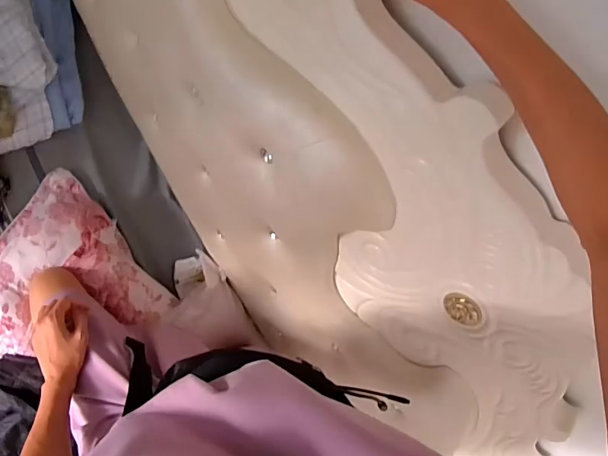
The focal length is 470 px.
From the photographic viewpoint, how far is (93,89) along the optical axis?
814mm

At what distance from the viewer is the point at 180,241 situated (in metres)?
0.906

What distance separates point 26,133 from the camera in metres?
0.715

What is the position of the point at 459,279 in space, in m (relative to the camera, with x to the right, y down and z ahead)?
(0.183, 0.062, 0.530)

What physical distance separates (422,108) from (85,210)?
617 mm

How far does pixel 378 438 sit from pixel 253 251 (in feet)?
1.763

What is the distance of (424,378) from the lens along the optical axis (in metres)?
0.690

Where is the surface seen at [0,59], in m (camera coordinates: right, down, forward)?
(-0.502, -0.269, 0.614)

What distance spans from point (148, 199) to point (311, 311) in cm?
38.6

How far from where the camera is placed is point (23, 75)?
24.99 inches

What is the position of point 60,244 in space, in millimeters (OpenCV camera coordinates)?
(-415, 31, 720)

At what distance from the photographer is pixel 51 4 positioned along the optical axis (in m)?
0.689

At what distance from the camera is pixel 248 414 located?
32.3 centimetres

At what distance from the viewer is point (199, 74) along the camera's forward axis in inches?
23.22

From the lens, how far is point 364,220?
0.586 m

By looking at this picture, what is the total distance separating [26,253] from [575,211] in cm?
79.1
